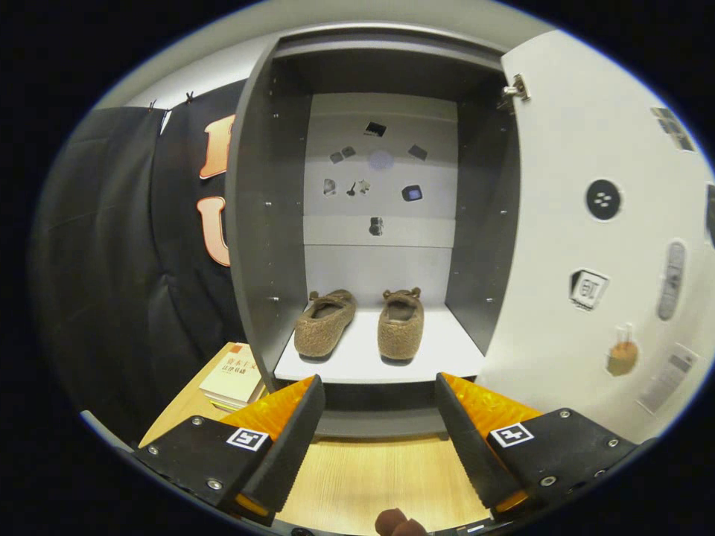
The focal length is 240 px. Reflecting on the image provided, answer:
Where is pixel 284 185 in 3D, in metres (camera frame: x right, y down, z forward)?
(-0.128, -0.164, 0.391)

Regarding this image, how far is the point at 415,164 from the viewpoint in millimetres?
487

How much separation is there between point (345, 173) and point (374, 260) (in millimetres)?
236

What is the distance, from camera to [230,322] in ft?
2.901

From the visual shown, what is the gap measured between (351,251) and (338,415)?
41.1cm

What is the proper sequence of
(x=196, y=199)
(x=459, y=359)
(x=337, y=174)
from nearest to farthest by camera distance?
(x=459, y=359) < (x=337, y=174) < (x=196, y=199)

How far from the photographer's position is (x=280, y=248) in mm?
393

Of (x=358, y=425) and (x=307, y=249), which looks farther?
(x=307, y=249)

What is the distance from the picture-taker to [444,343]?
394 millimetres

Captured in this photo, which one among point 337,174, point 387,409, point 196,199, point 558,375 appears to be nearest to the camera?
point 558,375

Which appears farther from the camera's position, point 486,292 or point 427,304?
point 427,304

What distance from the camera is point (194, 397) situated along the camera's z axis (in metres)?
0.515

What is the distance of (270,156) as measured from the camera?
0.312 meters

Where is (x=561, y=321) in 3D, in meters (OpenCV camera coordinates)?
(0.193, 0.056, 0.167)

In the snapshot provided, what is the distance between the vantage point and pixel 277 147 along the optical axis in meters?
0.328

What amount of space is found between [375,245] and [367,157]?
0.229m

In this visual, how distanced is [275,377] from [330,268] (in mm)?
307

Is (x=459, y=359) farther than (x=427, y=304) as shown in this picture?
No

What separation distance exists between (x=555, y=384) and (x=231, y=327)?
1.044 m

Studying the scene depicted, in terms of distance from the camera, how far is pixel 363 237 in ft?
1.752

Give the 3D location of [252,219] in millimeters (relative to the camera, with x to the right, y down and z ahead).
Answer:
(-136, -73, 290)

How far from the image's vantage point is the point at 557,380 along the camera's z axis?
0.152 metres

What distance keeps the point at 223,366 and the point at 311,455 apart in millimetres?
360
